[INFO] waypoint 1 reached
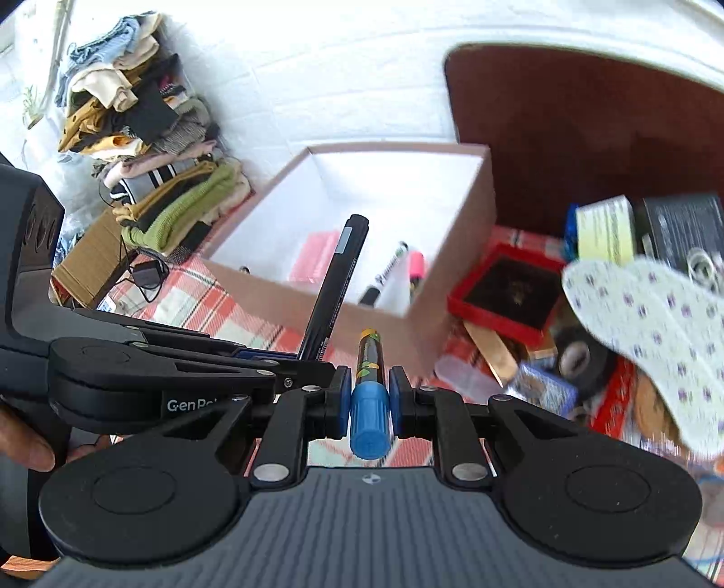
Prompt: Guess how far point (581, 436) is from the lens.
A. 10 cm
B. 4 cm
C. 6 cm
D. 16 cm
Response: C

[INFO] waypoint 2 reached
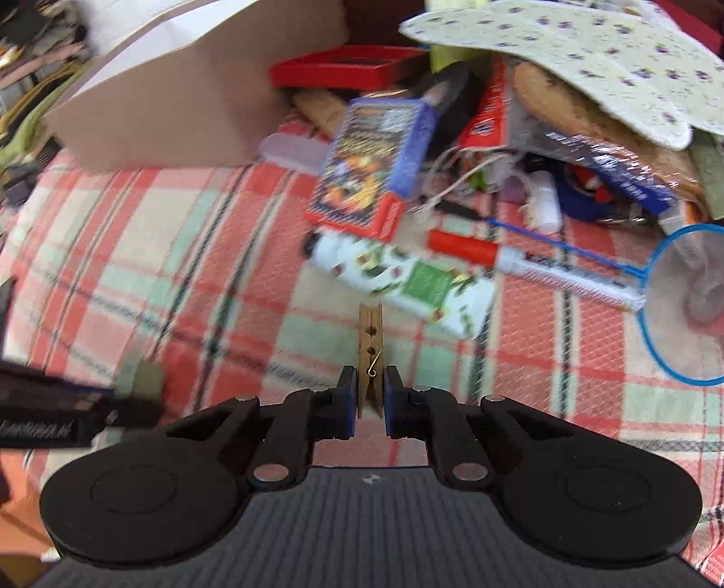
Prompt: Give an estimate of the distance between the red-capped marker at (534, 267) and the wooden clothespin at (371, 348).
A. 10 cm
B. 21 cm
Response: A

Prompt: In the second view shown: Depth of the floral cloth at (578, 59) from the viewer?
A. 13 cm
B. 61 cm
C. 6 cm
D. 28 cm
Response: A

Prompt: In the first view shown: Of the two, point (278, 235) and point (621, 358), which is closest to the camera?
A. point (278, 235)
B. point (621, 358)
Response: B

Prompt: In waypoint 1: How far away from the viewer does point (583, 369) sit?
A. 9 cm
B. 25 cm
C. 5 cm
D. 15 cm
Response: B

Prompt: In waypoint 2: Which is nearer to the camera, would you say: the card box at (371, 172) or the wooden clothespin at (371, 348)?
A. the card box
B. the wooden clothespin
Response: B

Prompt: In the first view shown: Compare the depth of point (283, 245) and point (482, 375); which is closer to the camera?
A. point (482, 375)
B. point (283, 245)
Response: A

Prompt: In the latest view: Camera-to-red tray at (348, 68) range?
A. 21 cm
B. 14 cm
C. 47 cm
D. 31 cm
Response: A

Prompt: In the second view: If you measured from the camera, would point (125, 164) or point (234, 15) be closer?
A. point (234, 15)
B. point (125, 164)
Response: A

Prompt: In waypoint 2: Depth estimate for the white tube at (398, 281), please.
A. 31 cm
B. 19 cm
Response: B

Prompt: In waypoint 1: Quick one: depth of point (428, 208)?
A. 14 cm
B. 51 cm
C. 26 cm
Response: B

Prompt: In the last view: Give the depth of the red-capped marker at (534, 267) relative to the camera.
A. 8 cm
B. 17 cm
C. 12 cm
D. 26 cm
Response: B

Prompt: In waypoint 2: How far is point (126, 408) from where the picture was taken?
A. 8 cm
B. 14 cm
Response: B

